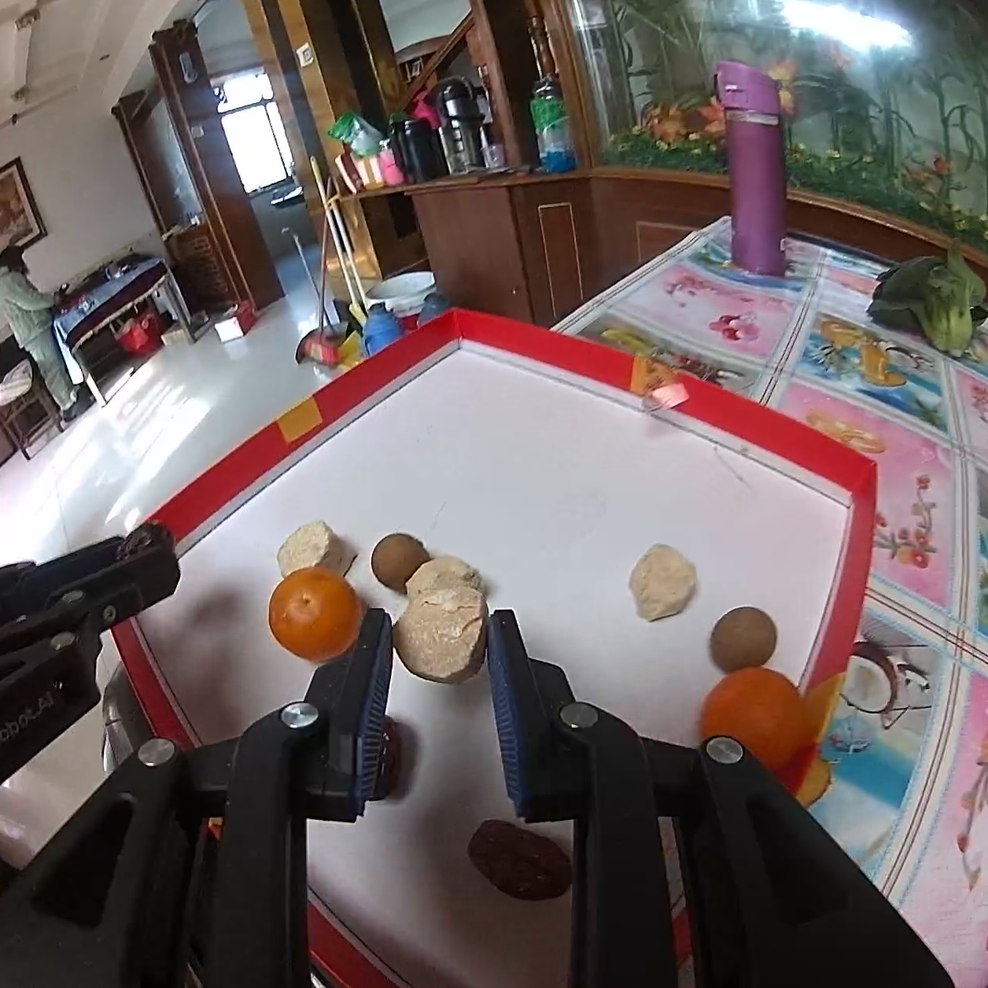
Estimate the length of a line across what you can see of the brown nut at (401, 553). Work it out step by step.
Physical span ≈ 2.1 cm
Edges: (380, 582), (414, 537)
Apparent span = √((414 − 380)² + (582 − 537)²) = 56 px
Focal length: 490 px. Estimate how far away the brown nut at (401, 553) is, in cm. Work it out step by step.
Distance = focal length × physical span ÷ apparent span = 490 × 2.1 ÷ 56 = 18.4 cm
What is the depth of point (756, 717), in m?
0.096
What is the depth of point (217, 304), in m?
3.460
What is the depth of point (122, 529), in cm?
161.6
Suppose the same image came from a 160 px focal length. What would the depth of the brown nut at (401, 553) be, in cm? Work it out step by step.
Distance = focal length × physical span ÷ apparent span = 160 × 2.1 ÷ 56 = 6.0 cm
